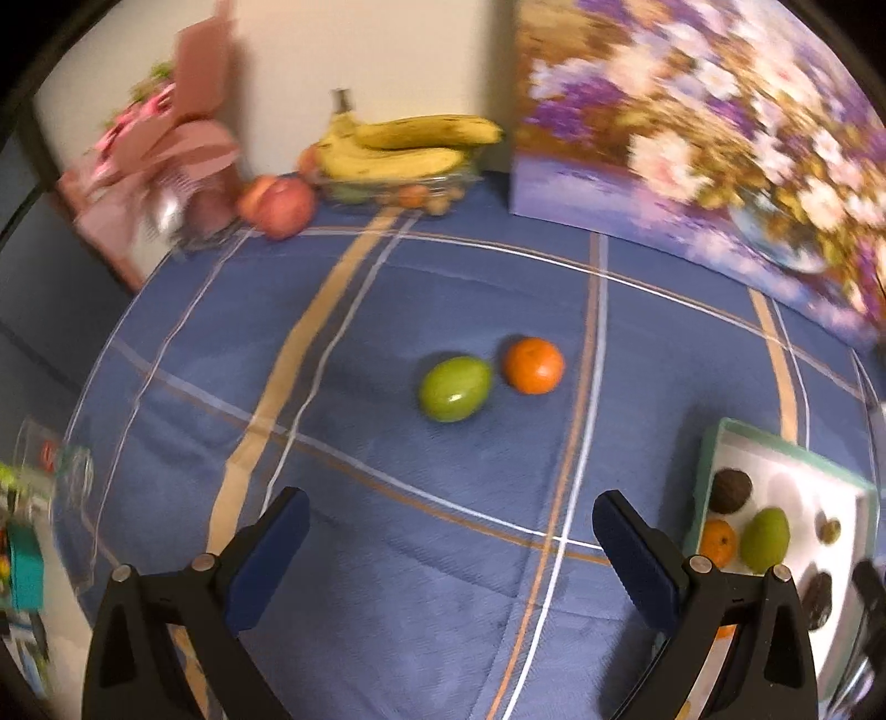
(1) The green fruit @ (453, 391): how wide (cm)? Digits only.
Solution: 5
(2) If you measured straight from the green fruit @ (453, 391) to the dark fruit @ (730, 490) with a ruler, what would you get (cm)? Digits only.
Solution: 20
